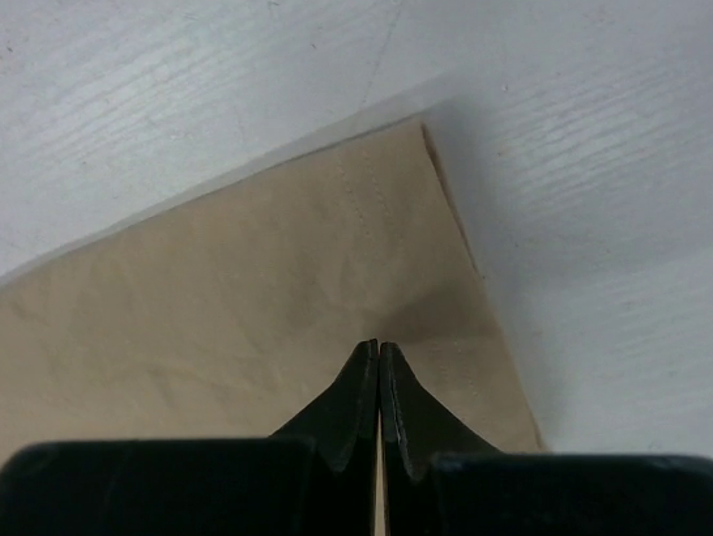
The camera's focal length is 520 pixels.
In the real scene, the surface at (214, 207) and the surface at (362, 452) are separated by 0.107 metres, point to point.
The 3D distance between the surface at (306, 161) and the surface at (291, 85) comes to 0.021 metres.
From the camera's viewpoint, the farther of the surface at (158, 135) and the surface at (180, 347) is the surface at (180, 347).
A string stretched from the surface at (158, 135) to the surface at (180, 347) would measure 0.075 metres.
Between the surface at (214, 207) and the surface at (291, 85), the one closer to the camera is the surface at (291, 85).
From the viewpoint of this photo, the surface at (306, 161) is 0.149 metres away.
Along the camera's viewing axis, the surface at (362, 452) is 0.075 metres out.
